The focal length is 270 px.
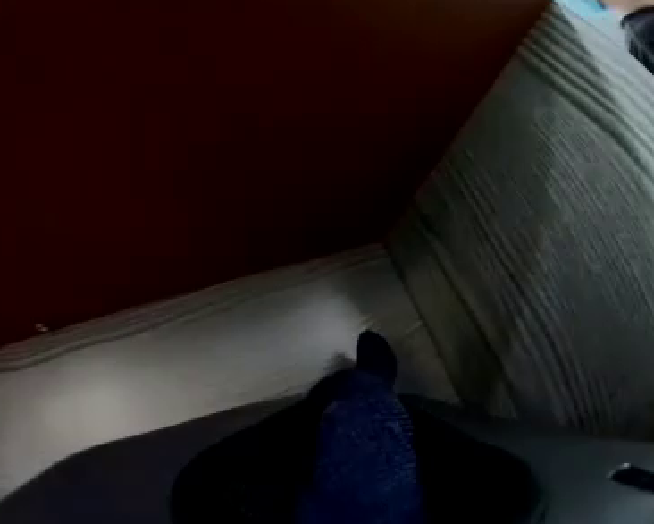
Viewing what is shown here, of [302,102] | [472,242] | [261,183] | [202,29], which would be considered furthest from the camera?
[472,242]

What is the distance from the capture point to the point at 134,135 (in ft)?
0.156

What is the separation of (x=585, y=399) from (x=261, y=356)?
127 millimetres

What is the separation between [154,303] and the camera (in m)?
0.115

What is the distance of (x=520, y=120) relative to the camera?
0.213ft

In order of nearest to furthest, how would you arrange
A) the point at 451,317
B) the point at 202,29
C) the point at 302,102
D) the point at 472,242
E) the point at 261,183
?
the point at 202,29 < the point at 302,102 < the point at 261,183 < the point at 472,242 < the point at 451,317

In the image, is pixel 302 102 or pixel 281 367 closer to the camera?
pixel 302 102

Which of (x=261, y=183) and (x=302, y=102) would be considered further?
(x=261, y=183)

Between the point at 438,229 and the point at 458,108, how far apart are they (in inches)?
2.14

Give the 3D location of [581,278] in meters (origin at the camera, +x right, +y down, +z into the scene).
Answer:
(0.074, 0.005, 0.059)

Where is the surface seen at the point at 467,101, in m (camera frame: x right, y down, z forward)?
(0.044, -0.053, 0.072)

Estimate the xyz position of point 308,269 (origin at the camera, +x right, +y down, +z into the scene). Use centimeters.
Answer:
(-1.0, 0.4, 14.1)

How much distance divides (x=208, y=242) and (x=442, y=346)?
119 millimetres

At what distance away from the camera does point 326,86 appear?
54 mm

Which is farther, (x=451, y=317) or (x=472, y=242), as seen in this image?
(x=451, y=317)

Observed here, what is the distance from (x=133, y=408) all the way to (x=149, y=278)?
0.185 feet

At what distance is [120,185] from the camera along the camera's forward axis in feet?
0.185

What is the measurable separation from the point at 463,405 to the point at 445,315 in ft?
0.166

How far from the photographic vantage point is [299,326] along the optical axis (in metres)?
0.127

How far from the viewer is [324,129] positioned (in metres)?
0.066

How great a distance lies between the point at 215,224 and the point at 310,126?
44 millimetres

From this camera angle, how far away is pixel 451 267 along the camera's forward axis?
0.368 feet

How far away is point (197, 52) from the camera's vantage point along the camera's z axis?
39 millimetres
